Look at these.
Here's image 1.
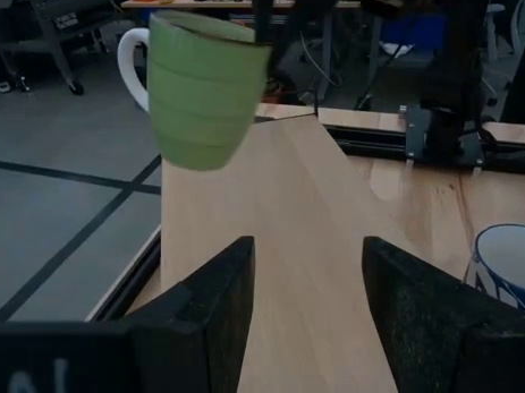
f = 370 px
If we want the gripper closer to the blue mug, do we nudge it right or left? right
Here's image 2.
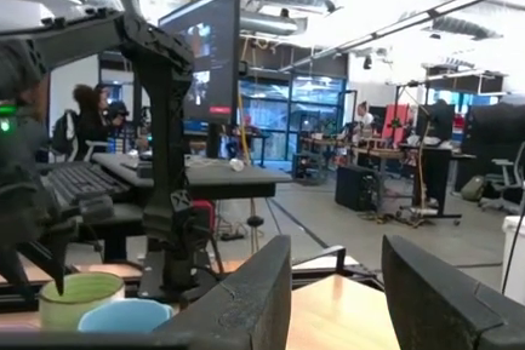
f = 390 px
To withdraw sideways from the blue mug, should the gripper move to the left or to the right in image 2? right
